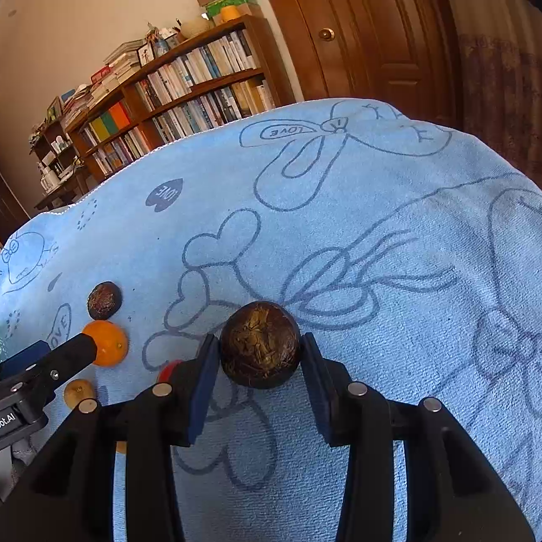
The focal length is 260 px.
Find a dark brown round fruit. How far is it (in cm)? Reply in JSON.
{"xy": [260, 335], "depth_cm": 11.0}
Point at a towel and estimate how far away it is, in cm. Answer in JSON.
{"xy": [432, 272], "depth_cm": 13.7}
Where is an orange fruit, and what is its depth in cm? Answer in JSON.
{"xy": [110, 339], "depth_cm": 15.8}
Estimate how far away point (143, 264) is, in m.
0.24
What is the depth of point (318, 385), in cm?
8.0
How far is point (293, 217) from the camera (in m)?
0.21
